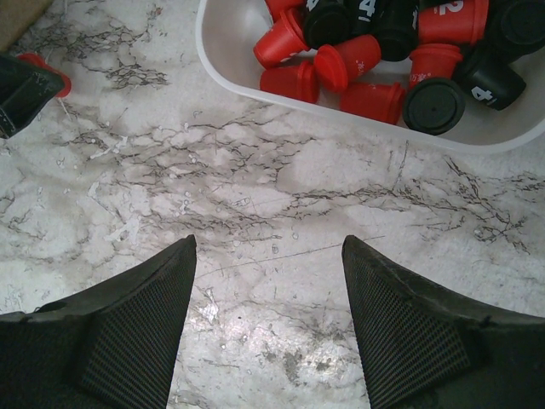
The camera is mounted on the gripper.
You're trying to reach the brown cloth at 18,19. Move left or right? left
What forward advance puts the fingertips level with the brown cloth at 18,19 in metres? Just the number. 0.283
